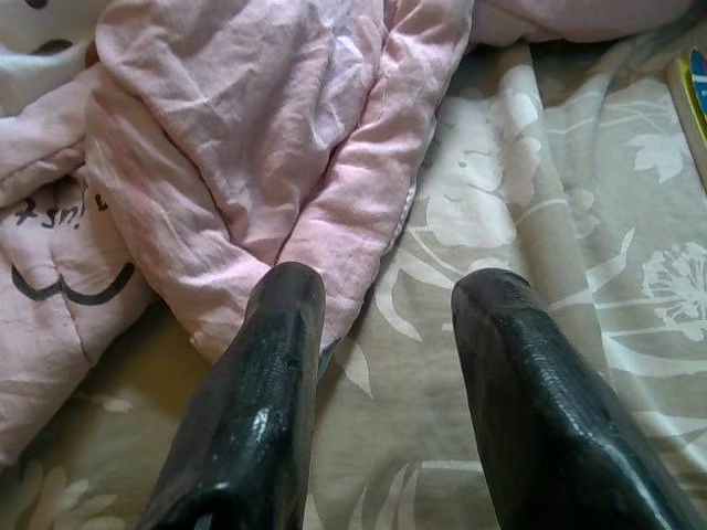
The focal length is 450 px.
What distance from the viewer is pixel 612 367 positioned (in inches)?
8.71

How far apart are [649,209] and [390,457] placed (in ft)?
0.688

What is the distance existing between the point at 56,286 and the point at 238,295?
3.12 inches

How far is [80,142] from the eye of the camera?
0.206 metres

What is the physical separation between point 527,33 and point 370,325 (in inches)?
8.61

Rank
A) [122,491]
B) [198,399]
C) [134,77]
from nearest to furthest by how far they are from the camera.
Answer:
[198,399] < [134,77] < [122,491]

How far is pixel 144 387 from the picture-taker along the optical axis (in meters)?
0.206

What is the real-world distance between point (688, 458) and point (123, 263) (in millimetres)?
274

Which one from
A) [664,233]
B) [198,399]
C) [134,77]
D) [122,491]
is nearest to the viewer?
[198,399]

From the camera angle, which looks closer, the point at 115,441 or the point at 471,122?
the point at 115,441

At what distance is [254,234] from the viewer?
20.7cm

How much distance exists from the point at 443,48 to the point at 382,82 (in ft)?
0.143

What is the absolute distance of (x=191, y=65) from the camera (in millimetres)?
183

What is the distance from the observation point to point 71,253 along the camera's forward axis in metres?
0.195

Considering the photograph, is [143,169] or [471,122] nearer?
[143,169]

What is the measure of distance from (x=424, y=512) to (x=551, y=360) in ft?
0.576

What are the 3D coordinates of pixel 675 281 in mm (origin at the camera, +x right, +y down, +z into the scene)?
(177, 11, 244)

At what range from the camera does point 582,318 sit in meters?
0.227

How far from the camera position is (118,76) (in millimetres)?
177

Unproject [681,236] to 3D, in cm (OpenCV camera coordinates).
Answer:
(18.9, -1.4, 25.7)

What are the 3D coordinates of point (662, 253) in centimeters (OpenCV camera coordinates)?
(17.5, -0.4, 25.2)

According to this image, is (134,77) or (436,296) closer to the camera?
(134,77)

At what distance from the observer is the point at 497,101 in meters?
0.285
